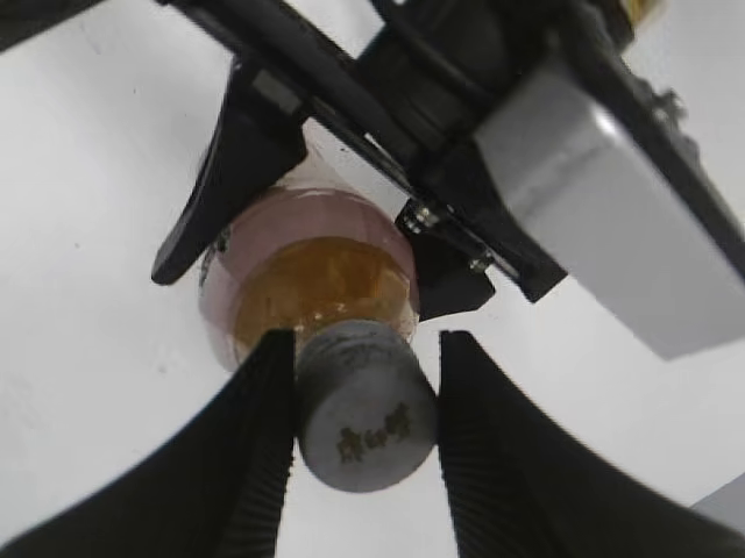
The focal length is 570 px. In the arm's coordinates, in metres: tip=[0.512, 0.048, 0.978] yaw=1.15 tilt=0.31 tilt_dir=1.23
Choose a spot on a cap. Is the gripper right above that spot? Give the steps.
Cap: pixel (367, 424)
Where the gripper would land: (369, 377)
Offset right in the image ≈ -0.004 m
Offset up in the image ≈ -0.003 m
Image right, in the arm's axes = (cos(yaw), sin(yaw)) = (cos(1.15), sin(1.15)) = (0.408, 0.913)
Image up, in the arm's axes = (-sin(yaw), cos(yaw)) = (-0.913, 0.408)
Move = offset right · image right + offset up · image up = -0.004 · (0.408, 0.913) + (-0.003) · (-0.913, 0.408) = (0.001, -0.005) m
Target = tip + move = (0.512, 0.048) + (0.001, -0.005) = (0.513, 0.043) m
Distance to move = √(0.001² + (-0.005)²) = 0.005 m
Lined up (within 0.02 m)? 0.005 < 0.02, so yes
